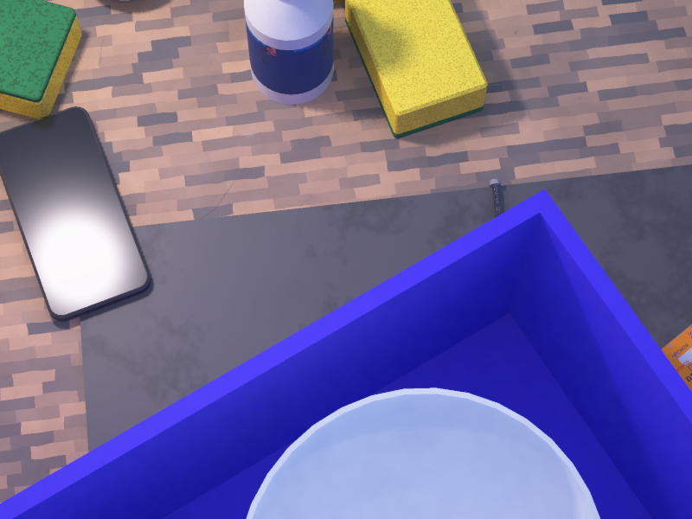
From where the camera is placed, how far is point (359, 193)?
1.056 m

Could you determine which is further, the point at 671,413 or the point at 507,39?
the point at 507,39

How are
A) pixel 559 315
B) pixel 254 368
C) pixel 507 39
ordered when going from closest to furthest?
pixel 254 368, pixel 559 315, pixel 507 39

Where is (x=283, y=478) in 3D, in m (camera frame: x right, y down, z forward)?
(-0.033, 0.116, 0.822)

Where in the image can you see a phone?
(71, 214)

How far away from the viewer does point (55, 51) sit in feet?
3.468

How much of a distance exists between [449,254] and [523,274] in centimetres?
10.8

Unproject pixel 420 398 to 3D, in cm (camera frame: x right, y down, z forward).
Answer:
(4.0, 7.3, 82.0)

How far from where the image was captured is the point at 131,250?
3.373 feet

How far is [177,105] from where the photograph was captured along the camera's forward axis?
1080mm

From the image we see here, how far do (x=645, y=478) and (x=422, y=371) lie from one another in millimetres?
159

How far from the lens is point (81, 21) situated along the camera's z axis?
3.622 feet

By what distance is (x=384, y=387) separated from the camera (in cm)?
100.0

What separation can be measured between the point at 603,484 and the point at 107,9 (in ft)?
1.573

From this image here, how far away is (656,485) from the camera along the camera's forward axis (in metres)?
0.926

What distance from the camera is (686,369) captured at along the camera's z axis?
97.5 centimetres

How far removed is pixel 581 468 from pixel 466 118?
0.257 m

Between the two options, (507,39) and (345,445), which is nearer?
(345,445)
